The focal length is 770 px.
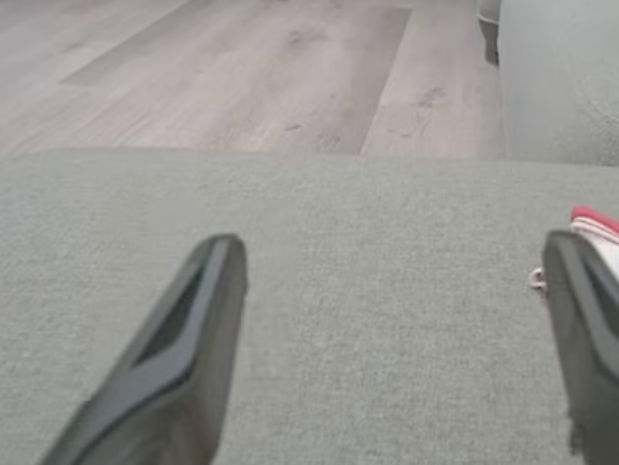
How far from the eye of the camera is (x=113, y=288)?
344mm

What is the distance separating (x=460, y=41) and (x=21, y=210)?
5.779 feet

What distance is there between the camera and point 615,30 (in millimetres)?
809

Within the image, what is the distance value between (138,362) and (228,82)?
67.22 inches

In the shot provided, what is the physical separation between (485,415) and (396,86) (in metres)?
1.500

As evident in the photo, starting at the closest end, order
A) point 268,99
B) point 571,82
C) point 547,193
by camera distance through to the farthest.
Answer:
point 547,193
point 571,82
point 268,99

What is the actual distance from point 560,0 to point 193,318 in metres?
1.037

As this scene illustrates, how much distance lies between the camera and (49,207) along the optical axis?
0.426 meters

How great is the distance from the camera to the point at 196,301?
0.295ft

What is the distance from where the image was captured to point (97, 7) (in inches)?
93.06

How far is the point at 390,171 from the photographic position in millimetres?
450

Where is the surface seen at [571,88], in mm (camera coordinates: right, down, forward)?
(260, -143, 730)

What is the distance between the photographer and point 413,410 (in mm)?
263

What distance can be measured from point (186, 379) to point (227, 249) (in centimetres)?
2.3

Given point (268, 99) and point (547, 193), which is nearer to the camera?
point (547, 193)

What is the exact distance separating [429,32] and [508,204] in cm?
180.4

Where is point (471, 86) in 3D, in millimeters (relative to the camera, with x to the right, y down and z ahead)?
(369, -333, 1698)

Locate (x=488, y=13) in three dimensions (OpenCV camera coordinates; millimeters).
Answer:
(434, -533, 1797)

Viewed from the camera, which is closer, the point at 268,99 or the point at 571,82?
the point at 571,82

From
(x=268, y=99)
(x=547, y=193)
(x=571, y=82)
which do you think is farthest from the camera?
(x=268, y=99)

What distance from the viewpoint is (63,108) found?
5.290 feet

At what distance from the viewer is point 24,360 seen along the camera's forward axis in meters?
0.306
